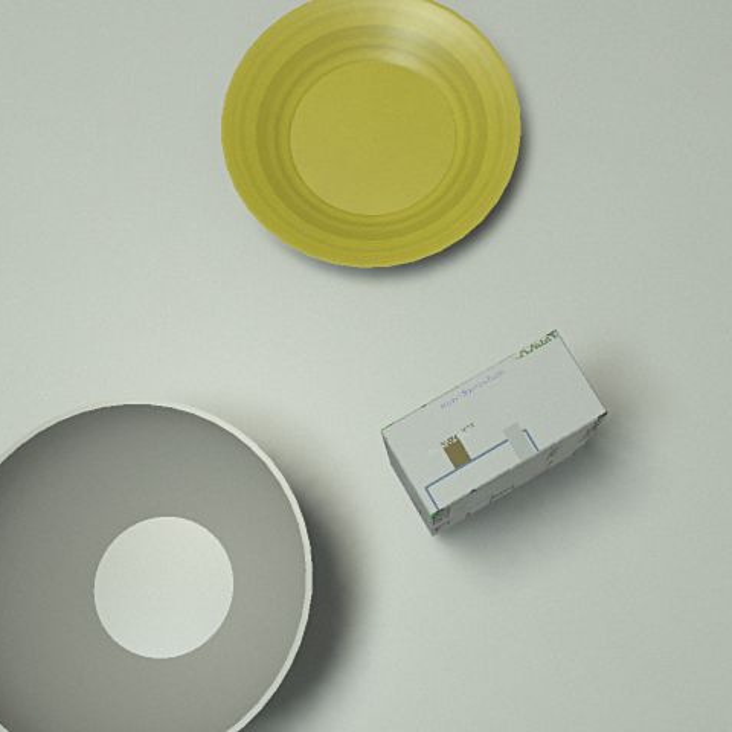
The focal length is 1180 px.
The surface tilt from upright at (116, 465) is 37 deg.
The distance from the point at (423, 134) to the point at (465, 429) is 21.8 cm.
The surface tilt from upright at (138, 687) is 42 deg.
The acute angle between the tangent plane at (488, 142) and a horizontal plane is 29 deg.
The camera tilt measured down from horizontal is 77 deg.
